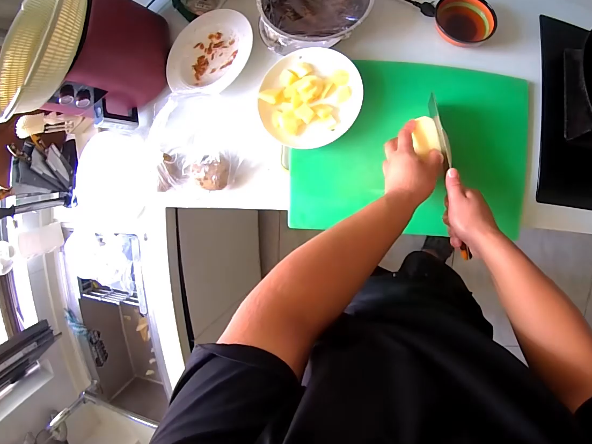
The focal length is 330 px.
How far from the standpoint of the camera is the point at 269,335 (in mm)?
301

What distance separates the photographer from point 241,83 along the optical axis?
0.69 meters

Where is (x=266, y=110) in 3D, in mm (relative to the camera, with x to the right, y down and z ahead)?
(-67, -217, 625)

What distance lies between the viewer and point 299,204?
2.125 ft

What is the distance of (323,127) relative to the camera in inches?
23.65

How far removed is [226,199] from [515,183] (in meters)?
0.59

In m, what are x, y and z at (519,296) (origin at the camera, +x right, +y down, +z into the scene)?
(0.281, 0.094, 0.341)

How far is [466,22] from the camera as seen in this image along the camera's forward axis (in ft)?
1.69

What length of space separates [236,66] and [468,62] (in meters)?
0.47

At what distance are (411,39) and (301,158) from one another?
32.5 cm

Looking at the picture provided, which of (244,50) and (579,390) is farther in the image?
(244,50)

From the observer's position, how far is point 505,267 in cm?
36.8

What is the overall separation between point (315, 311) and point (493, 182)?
15.85 inches

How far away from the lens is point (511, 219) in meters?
0.52

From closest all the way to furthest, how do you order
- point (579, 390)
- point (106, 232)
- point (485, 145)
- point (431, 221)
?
point (579, 390) < point (485, 145) < point (431, 221) < point (106, 232)

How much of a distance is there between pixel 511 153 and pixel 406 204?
0.26 meters

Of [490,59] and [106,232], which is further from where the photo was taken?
[106,232]

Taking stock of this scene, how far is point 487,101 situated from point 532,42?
0.21 m

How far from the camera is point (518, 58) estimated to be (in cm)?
50.3

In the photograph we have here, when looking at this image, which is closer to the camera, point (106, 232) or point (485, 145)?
point (485, 145)

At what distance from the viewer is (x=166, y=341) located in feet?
2.68

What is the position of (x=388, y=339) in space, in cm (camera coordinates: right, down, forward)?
(9.3, 12.3, 31.9)

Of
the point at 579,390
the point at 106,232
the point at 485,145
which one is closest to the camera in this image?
the point at 579,390
